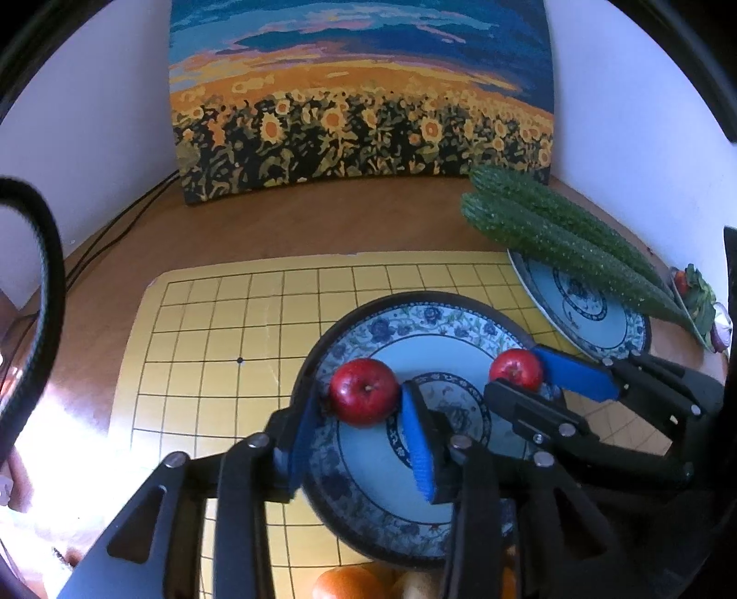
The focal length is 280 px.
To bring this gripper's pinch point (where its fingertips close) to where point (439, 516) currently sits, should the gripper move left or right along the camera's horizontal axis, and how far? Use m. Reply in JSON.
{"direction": "right", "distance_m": 0.038}

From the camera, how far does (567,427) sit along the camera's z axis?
3.03 inches

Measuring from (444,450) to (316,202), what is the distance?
0.238m

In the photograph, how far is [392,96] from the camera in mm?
231

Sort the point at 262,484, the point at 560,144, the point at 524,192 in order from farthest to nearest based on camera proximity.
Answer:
1. the point at 560,144
2. the point at 524,192
3. the point at 262,484

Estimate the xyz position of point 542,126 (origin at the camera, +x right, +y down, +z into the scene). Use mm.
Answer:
(264, -266, 271)

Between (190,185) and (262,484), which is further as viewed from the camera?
(190,185)

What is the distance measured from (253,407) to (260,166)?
0.232 m

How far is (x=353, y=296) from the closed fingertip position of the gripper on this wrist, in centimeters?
6.7

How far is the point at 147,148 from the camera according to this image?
23.8 centimetres

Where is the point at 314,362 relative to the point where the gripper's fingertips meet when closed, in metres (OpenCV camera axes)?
(-0.021, -0.010, 0.005)

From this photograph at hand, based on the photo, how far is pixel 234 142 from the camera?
8.82 inches

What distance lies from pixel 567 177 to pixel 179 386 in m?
0.598

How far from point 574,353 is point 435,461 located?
16.7 cm

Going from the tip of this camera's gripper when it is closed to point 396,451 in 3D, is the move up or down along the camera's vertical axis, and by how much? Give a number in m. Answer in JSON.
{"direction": "down", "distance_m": 0.031}

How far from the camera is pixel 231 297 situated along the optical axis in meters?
0.175

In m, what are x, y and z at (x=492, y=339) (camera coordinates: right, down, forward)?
(0.081, 0.017, 0.155)

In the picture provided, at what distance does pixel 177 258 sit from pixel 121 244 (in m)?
0.105

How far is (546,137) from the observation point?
283 mm

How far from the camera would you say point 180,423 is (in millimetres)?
124

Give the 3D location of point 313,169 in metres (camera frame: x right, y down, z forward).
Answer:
(-0.046, -0.148, 0.264)

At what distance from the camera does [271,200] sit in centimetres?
25.1

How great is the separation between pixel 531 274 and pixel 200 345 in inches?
9.76

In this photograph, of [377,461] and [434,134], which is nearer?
[377,461]

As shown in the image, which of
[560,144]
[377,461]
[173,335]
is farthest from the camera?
[560,144]

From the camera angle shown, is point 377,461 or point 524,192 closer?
point 377,461

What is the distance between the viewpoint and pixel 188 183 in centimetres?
23.3
